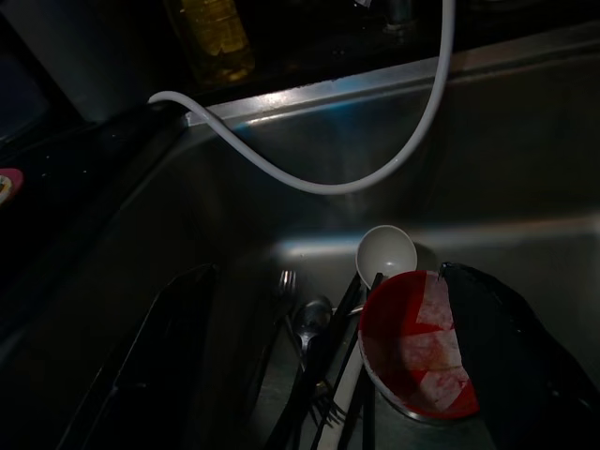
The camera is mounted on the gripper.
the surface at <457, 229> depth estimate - 17.8 in.
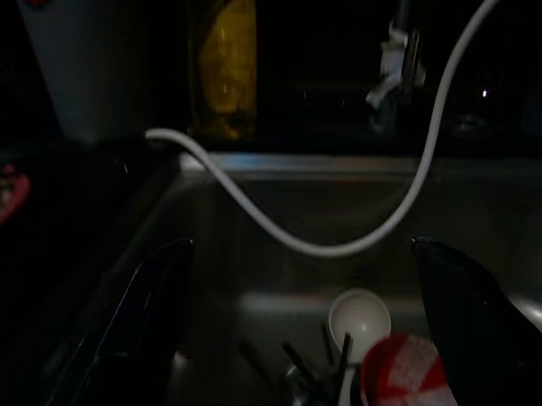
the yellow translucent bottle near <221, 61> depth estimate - 17.5 in.
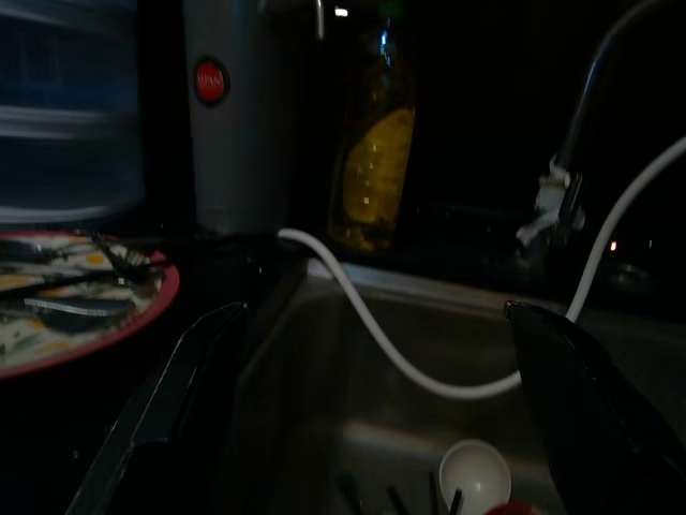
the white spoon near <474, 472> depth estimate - 18.4 in.
